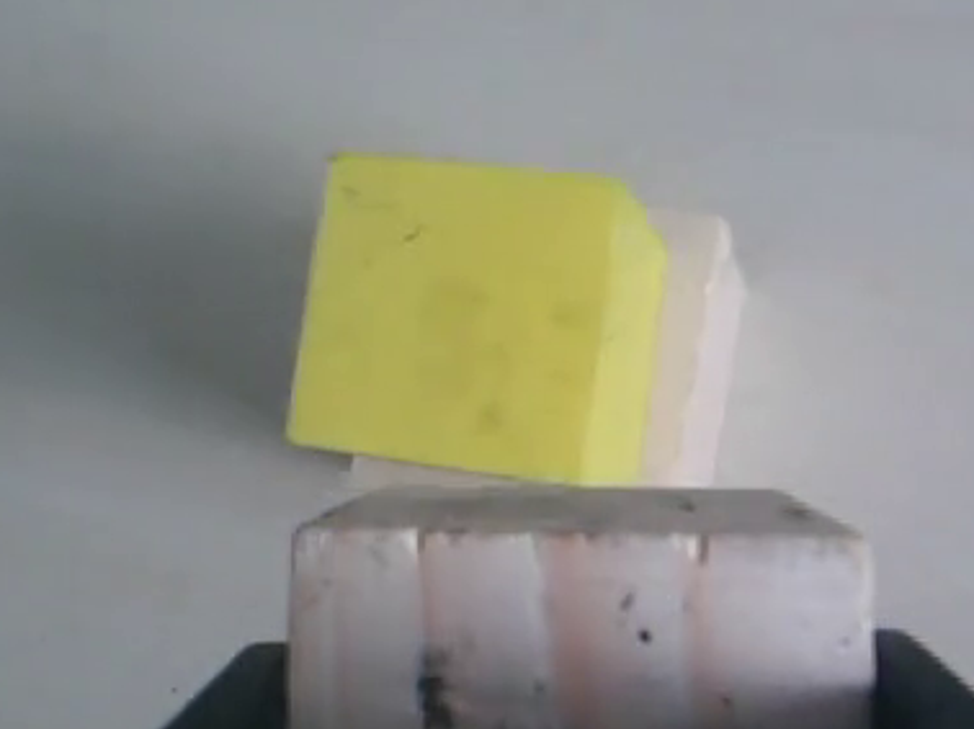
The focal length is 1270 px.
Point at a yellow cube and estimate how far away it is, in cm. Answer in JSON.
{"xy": [480, 300], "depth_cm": 24.3}
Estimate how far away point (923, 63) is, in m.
0.37
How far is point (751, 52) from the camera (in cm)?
38.4
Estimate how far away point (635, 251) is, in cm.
25.8
